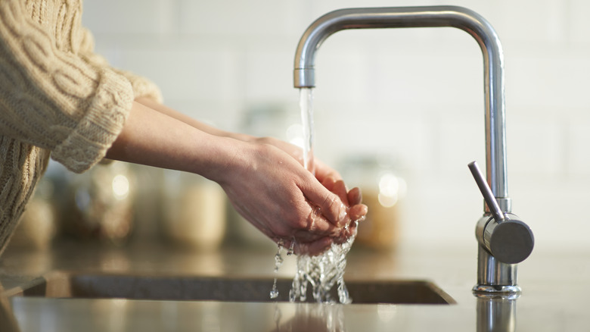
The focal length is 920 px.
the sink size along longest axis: 54.6 cm.
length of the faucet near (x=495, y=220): 32.2 cm.
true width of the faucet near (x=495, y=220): 21.2 cm.
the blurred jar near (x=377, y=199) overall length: 14.2 cm.
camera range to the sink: 112.9 cm.
